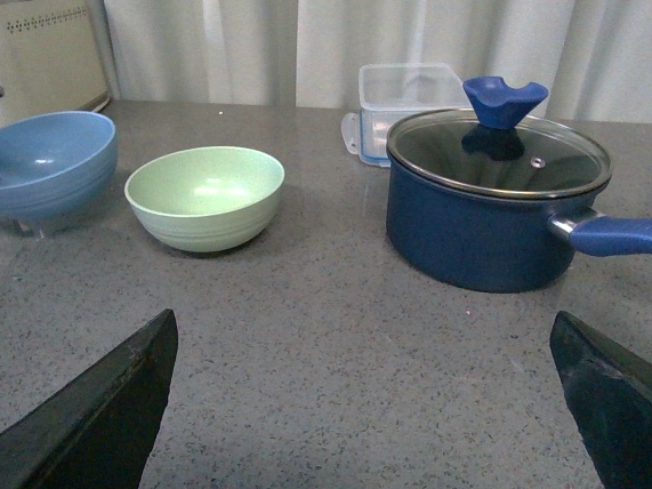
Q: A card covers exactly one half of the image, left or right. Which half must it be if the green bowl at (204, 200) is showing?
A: right
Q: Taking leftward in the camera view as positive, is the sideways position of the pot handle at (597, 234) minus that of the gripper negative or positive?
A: negative
